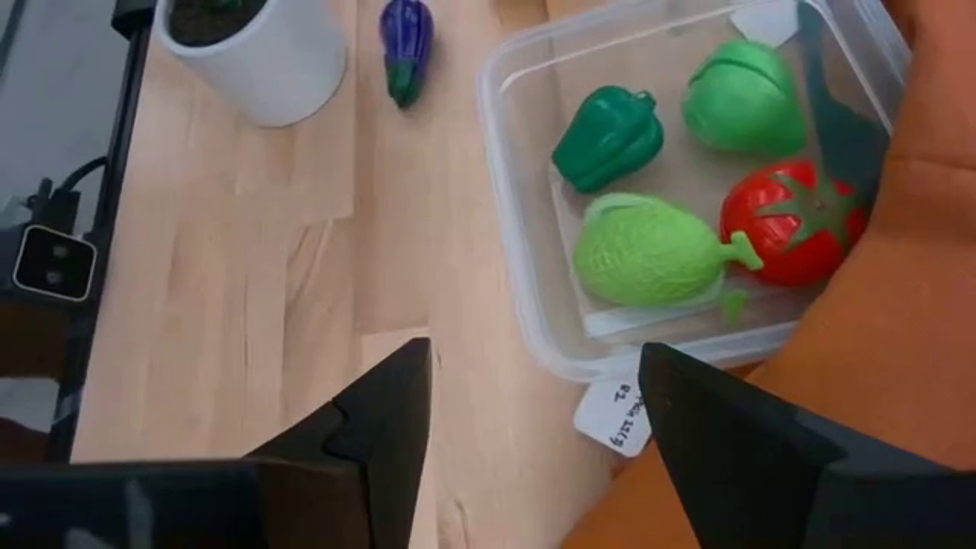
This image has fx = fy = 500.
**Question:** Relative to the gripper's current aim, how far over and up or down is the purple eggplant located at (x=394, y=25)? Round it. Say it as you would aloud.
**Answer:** left by three inches and up by four inches

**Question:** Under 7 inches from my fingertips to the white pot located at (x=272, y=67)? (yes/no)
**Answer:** no

